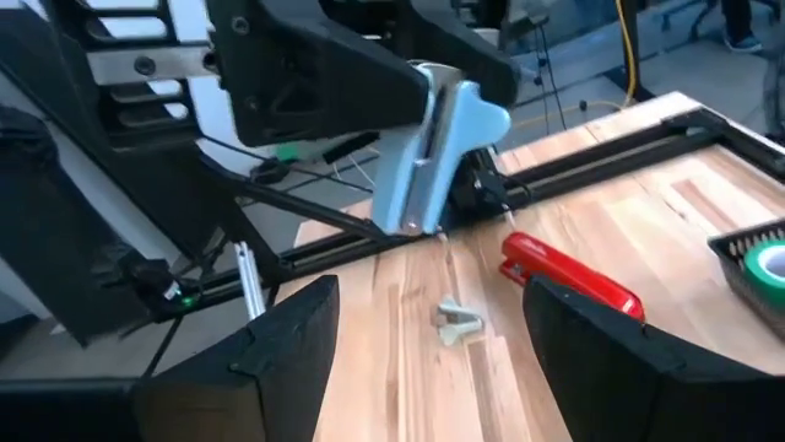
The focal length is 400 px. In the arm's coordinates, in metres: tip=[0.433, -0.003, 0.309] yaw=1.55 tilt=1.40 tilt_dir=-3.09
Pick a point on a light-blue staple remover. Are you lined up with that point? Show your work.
Light-blue staple remover: pixel (436, 154)
Going straight down, the gripper lands: below the picture
Gap right in the picture ≈ 0.011 m
Gap up in the picture ≈ 0.034 m
Picture right, in the arm's axes = (cos(yaw), sin(yaw)) = (cos(1.55), sin(1.55)) = (0.021, 1.000)
Picture up, in the arm's axes = (-sin(yaw), cos(yaw)) = (-1.000, 0.021)
Move = gap right * picture right + gap up * picture up = 0.011 * (0.021, 1.000) + 0.034 * (-1.000, 0.021) = (-0.034, 0.012) m
Target = tip + move = (0.433, -0.003) + (-0.034, 0.012) = (0.399, 0.009) m
Length of the move = sqrt((-0.034)^2 + 0.012^2) = 0.036 m
Lined up (within 0.02 m)? 0.036 >= 0.02, so no
